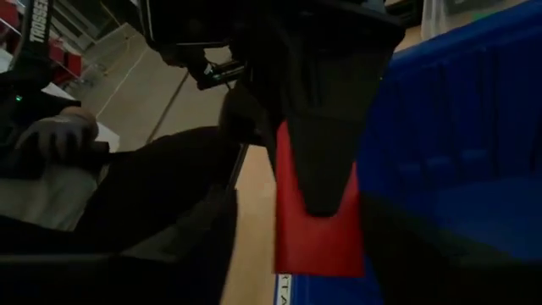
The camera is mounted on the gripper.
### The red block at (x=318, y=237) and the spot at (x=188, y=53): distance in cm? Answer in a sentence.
The estimated distance from the spot at (x=188, y=53) to the red block at (x=318, y=237) is 76.1 centimeters.

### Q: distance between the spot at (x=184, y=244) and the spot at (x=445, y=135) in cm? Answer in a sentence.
A straight line from the spot at (x=184, y=244) to the spot at (x=445, y=135) would be 27.9 centimeters long.

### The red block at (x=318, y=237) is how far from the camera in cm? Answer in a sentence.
Along the camera's viewing axis, the red block at (x=318, y=237) is 9.4 centimeters out.

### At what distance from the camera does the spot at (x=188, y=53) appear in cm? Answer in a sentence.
The estimated depth of the spot at (x=188, y=53) from the camera is 74.6 centimeters.

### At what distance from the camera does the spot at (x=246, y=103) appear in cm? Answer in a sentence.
The spot at (x=246, y=103) appears at a camera distance of 14.7 centimeters.

